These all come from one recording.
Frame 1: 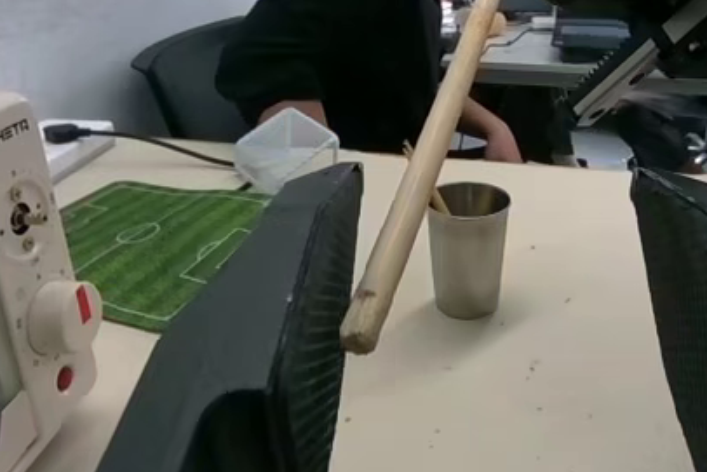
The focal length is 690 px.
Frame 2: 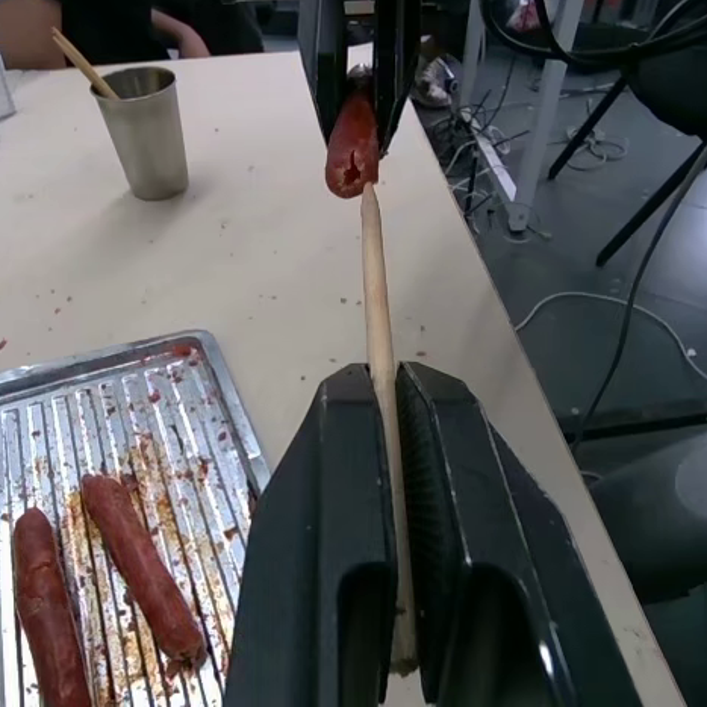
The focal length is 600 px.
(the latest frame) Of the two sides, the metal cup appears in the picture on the left.
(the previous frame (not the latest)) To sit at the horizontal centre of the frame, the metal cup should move left.
